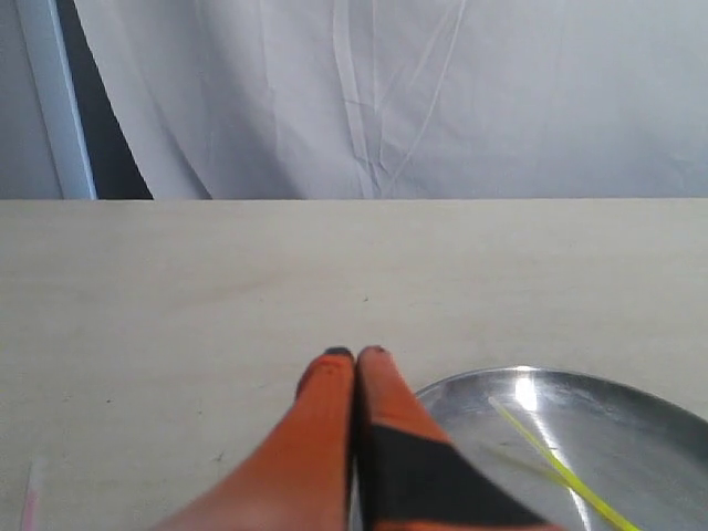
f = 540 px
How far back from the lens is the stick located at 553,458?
Somewhere near 34.8 centimeters.
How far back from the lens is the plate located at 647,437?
Somewhere near 35.5 centimeters.
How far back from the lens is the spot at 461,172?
Somewhere near 85.4 centimeters.
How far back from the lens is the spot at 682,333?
Somewhere near 47.4 centimeters.
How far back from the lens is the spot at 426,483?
Somewhere near 6.9 centimeters.
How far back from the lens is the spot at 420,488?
Somewhere near 6.8 centimeters.
